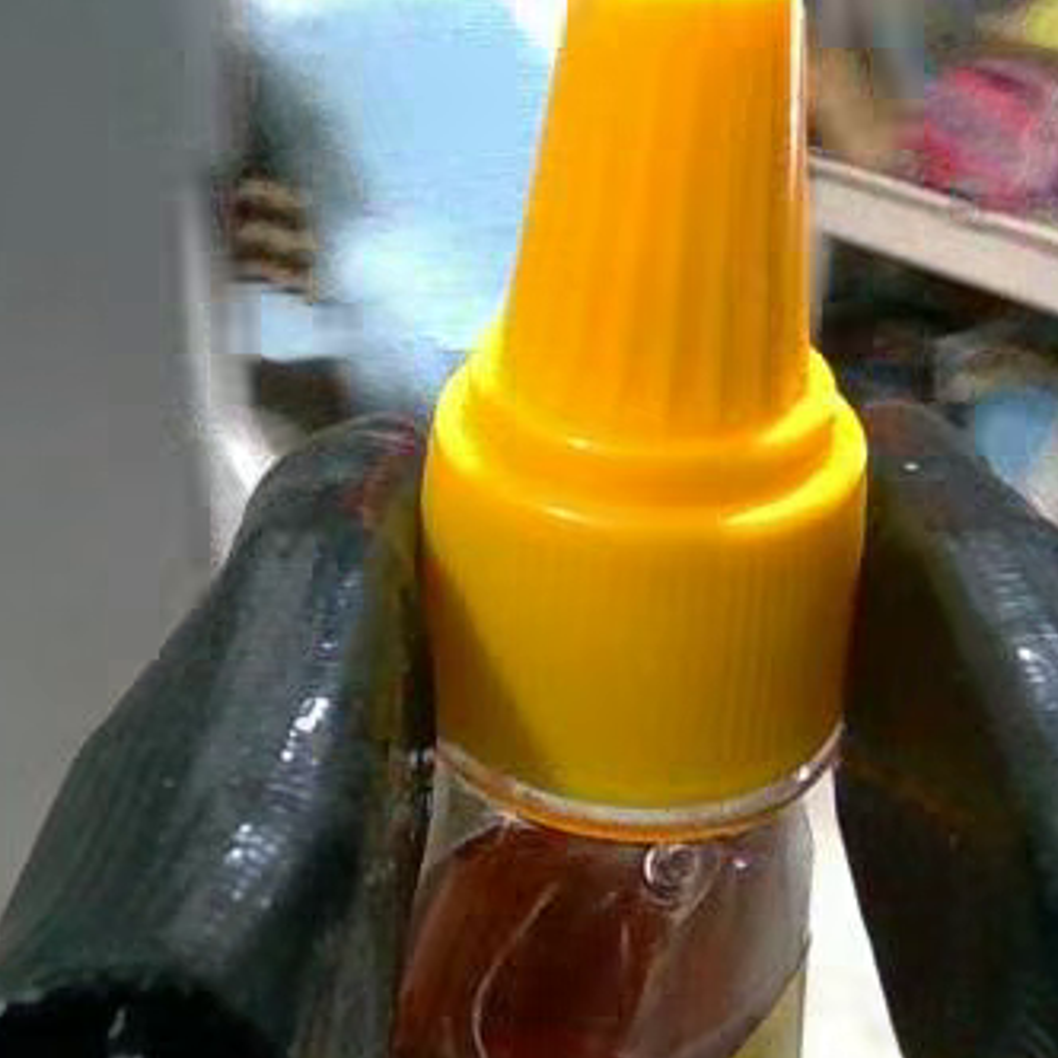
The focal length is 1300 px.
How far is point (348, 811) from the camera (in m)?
0.060
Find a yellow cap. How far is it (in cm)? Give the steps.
Pixel: (648, 444)
Endpoints: (463, 371), (832, 389)
Size in pixels = √((832 − 463)² + (389 − 371)²) = 369 px
Physical size ≈ 2.2 cm
Depth = focal length × physical size ÷ size in pixels = 1300 × 2.2 ÷ 369 = 7.8 cm
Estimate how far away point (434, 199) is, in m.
0.865
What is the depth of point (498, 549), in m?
0.076
